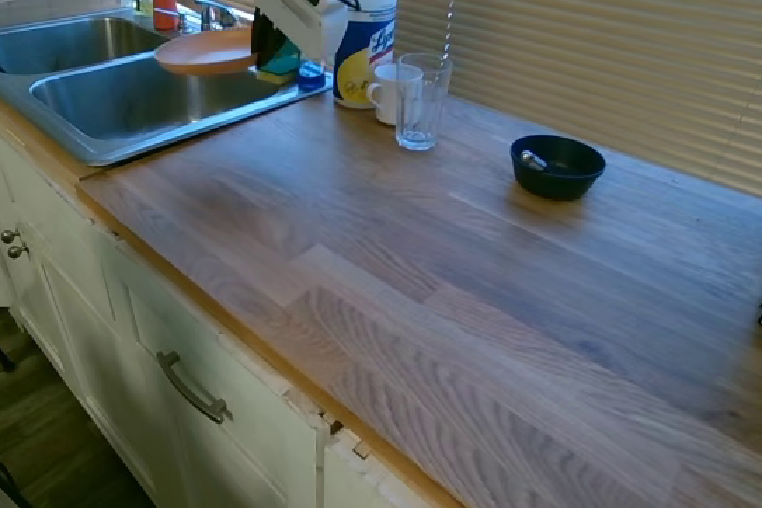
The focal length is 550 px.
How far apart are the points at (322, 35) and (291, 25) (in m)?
0.058
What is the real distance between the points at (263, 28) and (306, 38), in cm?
9.0
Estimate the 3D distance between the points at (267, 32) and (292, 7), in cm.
7.4
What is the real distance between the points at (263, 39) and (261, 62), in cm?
3.3
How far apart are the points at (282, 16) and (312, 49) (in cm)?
5.9
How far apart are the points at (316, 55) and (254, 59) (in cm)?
13.9
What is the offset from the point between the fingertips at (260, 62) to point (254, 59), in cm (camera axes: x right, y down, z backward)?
-0.7, -0.1, 1.3
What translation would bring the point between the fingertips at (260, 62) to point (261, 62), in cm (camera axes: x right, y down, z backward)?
0.4, 0.5, 2.1
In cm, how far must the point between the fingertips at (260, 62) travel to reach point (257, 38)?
4.6
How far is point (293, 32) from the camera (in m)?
0.699
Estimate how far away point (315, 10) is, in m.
0.645
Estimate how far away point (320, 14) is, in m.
0.637
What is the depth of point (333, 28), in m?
0.659
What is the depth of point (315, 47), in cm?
68.4
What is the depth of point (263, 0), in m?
0.711
